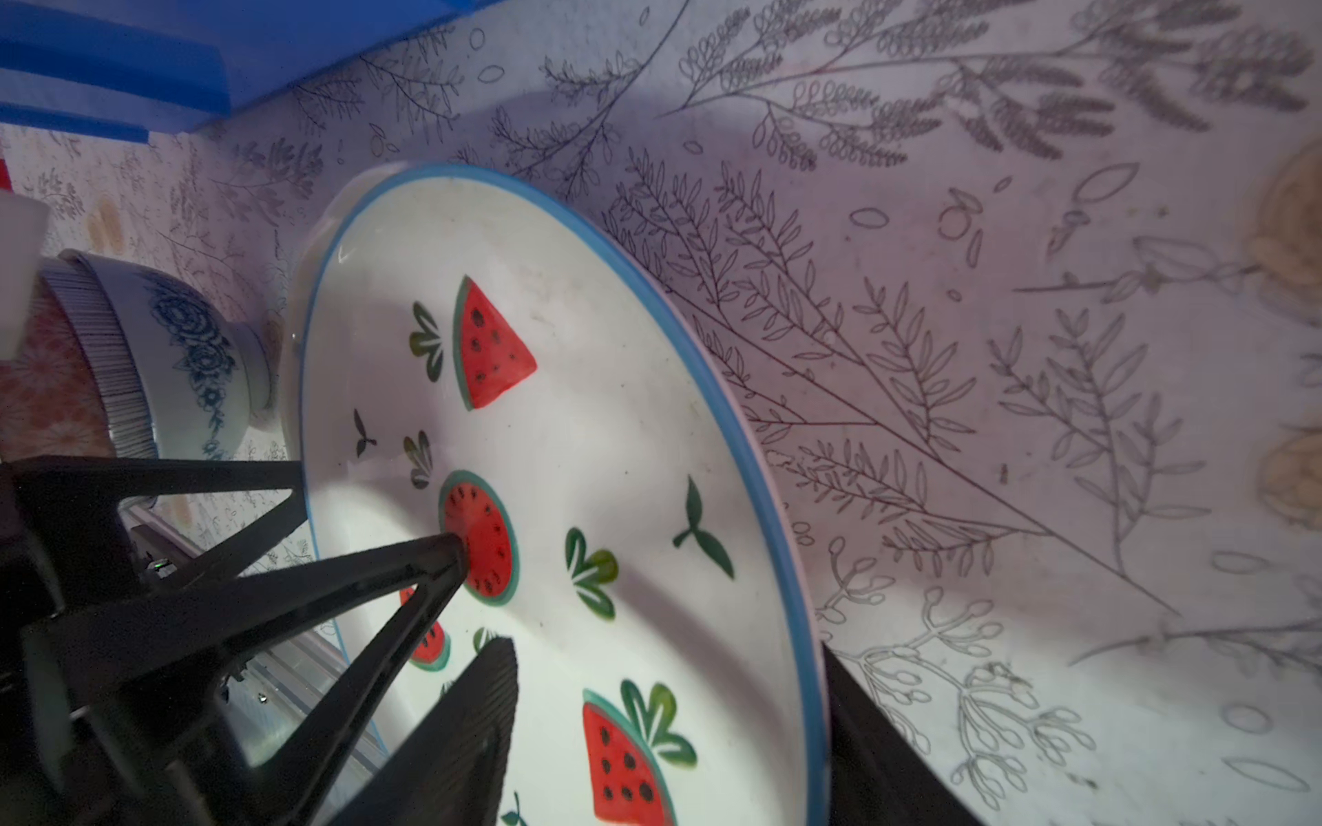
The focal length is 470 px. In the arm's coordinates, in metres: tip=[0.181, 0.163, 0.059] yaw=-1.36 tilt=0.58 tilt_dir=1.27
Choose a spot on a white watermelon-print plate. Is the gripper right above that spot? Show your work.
White watermelon-print plate: at (516, 408)
Spot straight below the gripper: (674, 632)
Gap right in the picture ~ -0.051 m
Gap up in the picture ~ 0.042 m
Picture right, in the arm's axes = (cos(yaw), sin(yaw)) = (cos(-1.36), sin(-1.36)) = (0.209, -0.978)
Picture up, in the arm's axes = (-sin(yaw), cos(yaw)) = (0.978, 0.209)
Move = gap right * picture right + gap up * picture up = -0.051 * (0.209, -0.978) + 0.042 * (0.978, 0.209) = (0.030, 0.059) m
New position = tip + move = (0.181, 0.163) + (0.030, 0.059) = (0.211, 0.222) m
Distance to move = sqrt(0.030**2 + 0.059**2) = 0.066 m
Lined up (within 0.02 m)? 0.066 >= 0.02, so no
